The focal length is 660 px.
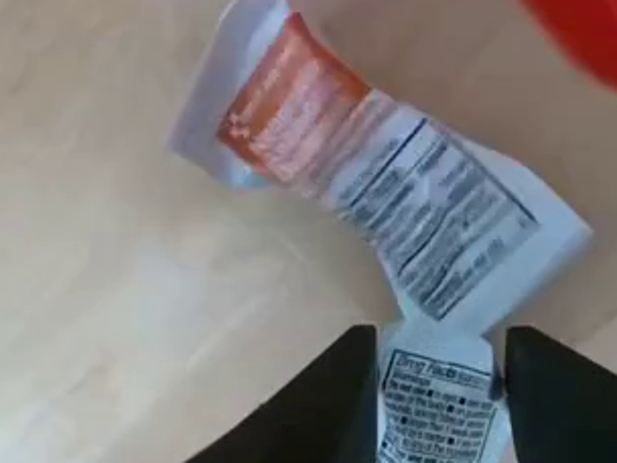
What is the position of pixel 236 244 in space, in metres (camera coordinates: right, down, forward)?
(-0.012, 0.002, 0.115)

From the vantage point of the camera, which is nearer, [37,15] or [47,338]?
[37,15]

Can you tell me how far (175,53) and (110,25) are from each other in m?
0.01

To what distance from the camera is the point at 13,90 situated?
10.8 centimetres

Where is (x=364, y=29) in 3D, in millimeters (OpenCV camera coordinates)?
(8, -29, 96)

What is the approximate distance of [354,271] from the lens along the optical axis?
11.4cm

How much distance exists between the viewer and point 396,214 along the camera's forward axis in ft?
0.33

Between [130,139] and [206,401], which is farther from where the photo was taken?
[206,401]

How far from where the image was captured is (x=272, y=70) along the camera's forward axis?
0.312ft

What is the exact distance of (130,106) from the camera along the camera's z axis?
106 millimetres

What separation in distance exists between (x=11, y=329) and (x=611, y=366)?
0.11 metres

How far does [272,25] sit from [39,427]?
0.10 m

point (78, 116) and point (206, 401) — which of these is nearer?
point (78, 116)

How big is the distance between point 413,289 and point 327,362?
23 mm

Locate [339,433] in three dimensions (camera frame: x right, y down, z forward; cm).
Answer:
(0.3, 2.1, 6.9)

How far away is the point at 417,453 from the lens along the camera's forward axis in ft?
0.38

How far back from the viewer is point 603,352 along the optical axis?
11.8cm

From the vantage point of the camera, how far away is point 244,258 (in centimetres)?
11.6

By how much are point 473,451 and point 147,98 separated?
83mm

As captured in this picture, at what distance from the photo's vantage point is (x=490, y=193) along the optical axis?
0.321 feet
